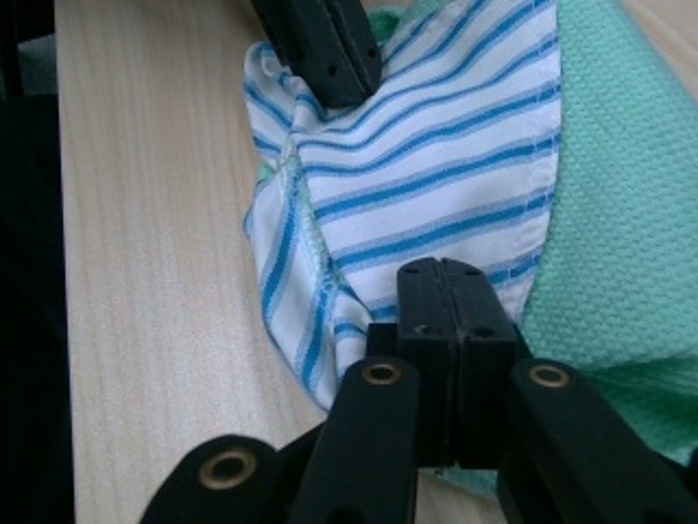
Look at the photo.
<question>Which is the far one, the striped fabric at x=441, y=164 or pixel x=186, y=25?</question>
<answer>Pixel x=186, y=25</answer>
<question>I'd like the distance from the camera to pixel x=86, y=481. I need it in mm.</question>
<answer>Around 121 mm</answer>
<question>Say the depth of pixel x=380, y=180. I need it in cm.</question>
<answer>Around 13.7 cm</answer>
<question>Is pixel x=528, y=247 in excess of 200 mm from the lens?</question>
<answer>No</answer>
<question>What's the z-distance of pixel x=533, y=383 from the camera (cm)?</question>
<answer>Around 6.3 cm</answer>
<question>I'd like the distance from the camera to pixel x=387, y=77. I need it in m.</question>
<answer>Around 0.159 m</answer>
